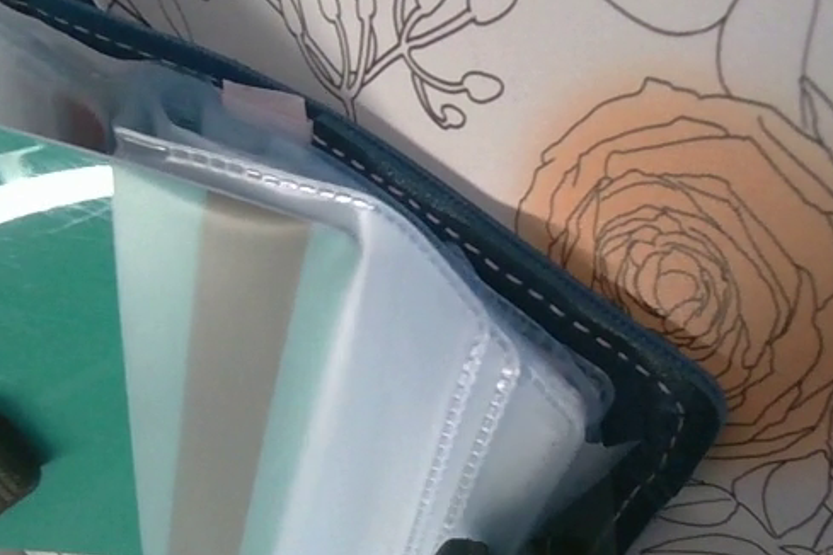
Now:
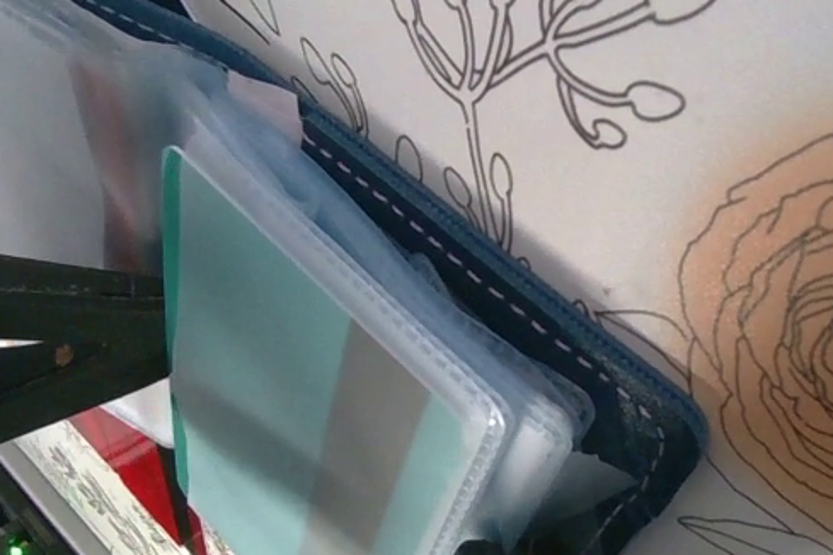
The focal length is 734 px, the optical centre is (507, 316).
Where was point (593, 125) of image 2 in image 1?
[441, 110]
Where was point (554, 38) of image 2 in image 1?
[406, 41]
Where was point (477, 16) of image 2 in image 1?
[349, 27]
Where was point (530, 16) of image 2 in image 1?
[388, 24]
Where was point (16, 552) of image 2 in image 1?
out of view
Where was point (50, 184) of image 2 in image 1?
out of view
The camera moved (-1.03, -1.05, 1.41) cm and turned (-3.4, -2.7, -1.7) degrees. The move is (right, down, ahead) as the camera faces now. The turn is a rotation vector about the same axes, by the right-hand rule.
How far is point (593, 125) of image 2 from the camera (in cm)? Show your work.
Match in image 1: (441, 110)
Lens distortion: small
Corrected for the turn = (441, 110) rotated by (3.4, 2.7, 1.7) degrees = (482, 61)
Parallax in x = 482 - 593 = -111 px
Pixels from centre = 482 - 507 = -25 px
Depth = (focal length * move right - pixels from centre * move ahead) / parallax = (734 * (-1.03) - (-25) * 1.41) / (-111) = (-756.02 - (-35.25)) / (-111) = -720.77 / (-111) = 6.5 cm
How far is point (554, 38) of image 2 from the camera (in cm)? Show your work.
Match in image 1: (406, 41)
Lens distortion: small
Corrected for the turn = (406, 41) rotated by (3.4, 2.7, 1.7) degrees = (448, -11)
Parallax in x = 448 - 554 = -106 px
Pixels from centre = 448 - 507 = -59 px
Depth = (focal length * move right - pixels from centre * move ahead) / parallax = (734 * (-1.03) - (-59) * 1.41) / (-106) = (-756.02 - (-83.19)) / (-106) = -672.83 / (-106) = 6.3 cm
